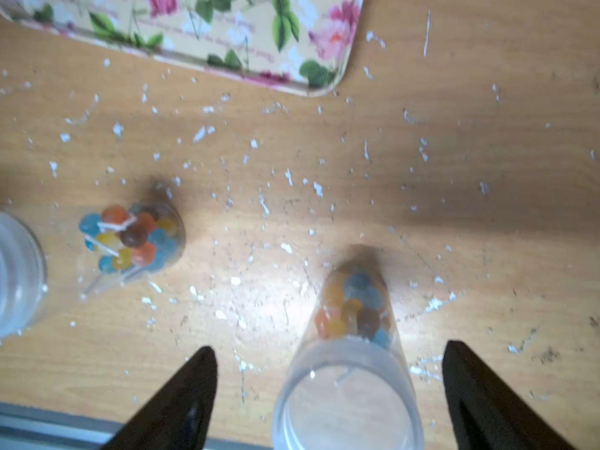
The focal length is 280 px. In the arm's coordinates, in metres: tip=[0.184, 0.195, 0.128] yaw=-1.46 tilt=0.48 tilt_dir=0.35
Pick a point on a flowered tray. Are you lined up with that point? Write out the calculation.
Flowered tray: at (251, 13)
Spot straight below the gripper: (346, 273)
Error right in the image ≈ -0.076 m
Error up in the image ≈ 0.183 m
Image right, in the arm's axes = (cos(yaw), sin(yaw)) = (cos(-1.46), sin(-1.46)) = (0.111, -0.994)
Image up, in the arm's axes = (-sin(yaw), cos(yaw)) = (0.994, 0.111)
Move = error right × image right + error up × image up = -0.076 × (0.111, -0.994) + 0.183 × (0.994, 0.111) = (0.173, 0.096) m
Goal = tip + move = (0.184, 0.195) + (0.173, 0.096) = (0.357, 0.291) m
Length of the move = √(0.173² + 0.096²) = 0.198 m
Lined up (within 0.02 m)? 0.198 ≥ 0.02, so no
